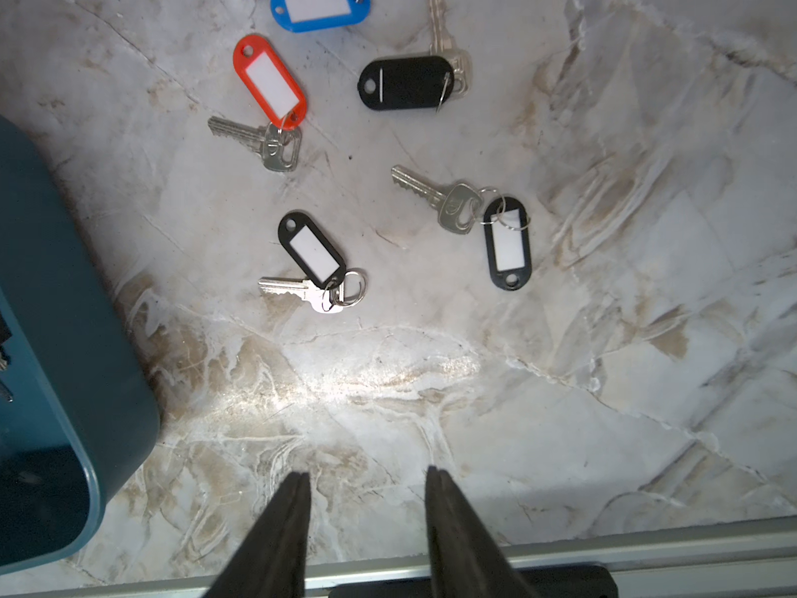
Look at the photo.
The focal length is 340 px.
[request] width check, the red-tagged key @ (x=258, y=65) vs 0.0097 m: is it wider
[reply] Yes.
